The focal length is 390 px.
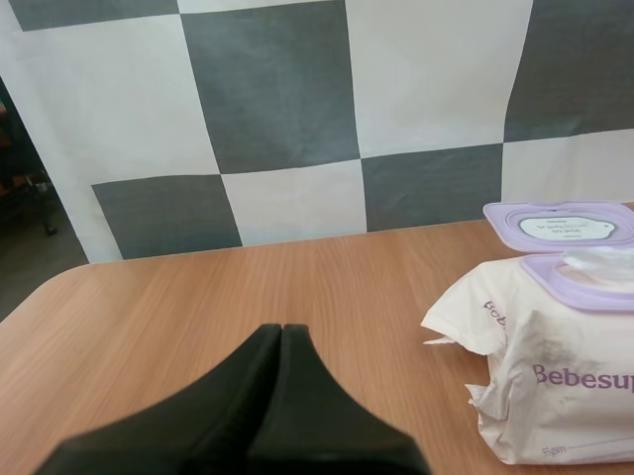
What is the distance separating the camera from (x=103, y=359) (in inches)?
12.72

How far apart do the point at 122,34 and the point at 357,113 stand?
23.7 centimetres

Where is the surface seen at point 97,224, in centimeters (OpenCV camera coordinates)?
(-27.5, -1.5, 46.5)

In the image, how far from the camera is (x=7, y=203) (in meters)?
2.916

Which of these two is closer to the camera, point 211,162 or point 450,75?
point 450,75

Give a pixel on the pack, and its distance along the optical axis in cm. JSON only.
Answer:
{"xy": [555, 366], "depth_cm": 18.2}

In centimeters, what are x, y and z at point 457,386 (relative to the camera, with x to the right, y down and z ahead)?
(8.9, 10.1, 25.7)

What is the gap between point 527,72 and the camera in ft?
1.183

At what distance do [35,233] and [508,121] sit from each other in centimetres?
316.1

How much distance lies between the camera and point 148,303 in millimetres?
386

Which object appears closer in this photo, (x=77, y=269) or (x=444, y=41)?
(x=444, y=41)

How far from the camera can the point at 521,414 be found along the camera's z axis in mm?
183

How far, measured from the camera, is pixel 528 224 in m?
0.284

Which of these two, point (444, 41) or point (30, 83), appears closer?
point (444, 41)

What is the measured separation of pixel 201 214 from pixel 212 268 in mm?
69

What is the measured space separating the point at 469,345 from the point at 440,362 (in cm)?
5.0

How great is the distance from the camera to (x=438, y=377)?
266 millimetres

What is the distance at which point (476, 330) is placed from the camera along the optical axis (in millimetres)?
227
